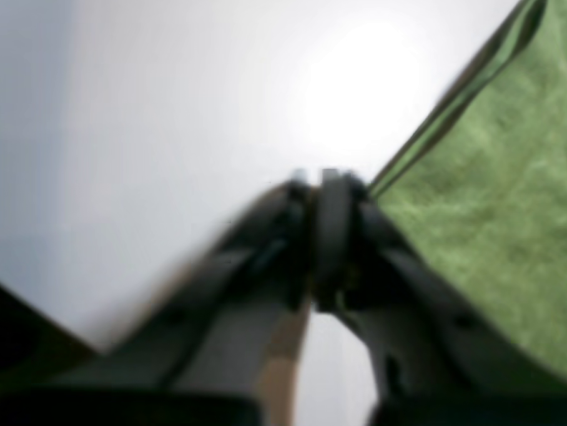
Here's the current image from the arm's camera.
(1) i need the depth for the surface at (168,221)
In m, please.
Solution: Close to 0.107 m.
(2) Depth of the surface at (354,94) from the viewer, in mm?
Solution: Estimated at 112 mm.
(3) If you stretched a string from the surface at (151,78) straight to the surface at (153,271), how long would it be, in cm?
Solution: Roughly 5.7 cm.
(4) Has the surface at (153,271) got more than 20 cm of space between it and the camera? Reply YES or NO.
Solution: NO
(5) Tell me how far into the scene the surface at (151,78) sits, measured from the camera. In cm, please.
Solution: 10.4 cm or so.
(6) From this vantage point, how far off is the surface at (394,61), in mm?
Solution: 114 mm, roughly.
